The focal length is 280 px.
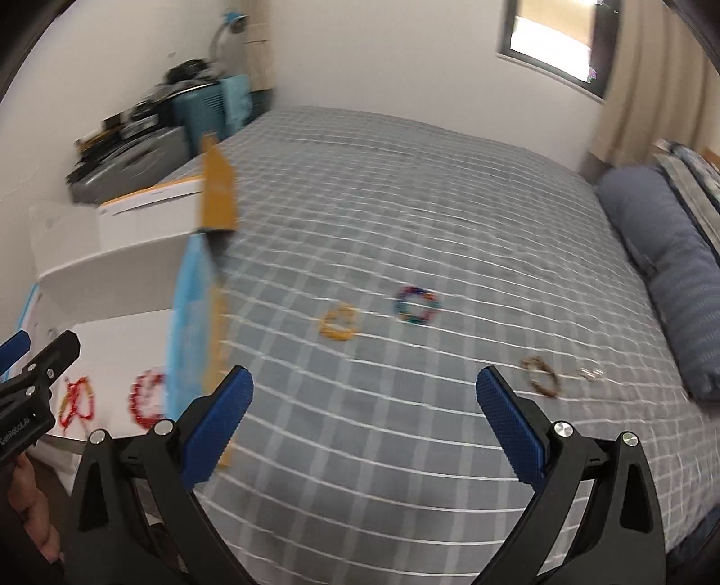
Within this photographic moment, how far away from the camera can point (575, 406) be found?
0.910 feet

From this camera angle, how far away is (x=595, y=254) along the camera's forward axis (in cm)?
56.7

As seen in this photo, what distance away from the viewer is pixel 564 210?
70.4 centimetres

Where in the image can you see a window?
(553,40)

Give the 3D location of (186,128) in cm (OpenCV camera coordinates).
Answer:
(-66.4, -60.4, 72.4)

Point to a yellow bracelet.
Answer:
[338,323]

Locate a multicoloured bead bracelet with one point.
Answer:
(417, 305)

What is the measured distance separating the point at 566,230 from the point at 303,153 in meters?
0.82

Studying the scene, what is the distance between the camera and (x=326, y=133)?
875 mm

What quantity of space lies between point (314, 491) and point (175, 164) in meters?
1.03

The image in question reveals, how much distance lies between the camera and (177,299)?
0.669ft

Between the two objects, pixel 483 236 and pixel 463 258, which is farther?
pixel 483 236

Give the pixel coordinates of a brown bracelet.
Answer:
[542,375]

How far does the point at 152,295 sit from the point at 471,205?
68.6 cm

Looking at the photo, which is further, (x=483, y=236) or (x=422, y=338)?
(x=483, y=236)

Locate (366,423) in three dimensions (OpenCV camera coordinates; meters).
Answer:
(-0.002, 0.135, 0.266)

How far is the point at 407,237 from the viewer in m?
0.50

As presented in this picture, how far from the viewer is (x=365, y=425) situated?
0.867 ft

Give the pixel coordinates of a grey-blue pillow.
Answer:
[675, 269]

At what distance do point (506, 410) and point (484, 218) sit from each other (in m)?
0.60

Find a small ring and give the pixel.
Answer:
[589,374]

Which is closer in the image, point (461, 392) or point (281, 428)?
point (281, 428)

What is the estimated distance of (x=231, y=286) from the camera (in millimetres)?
371
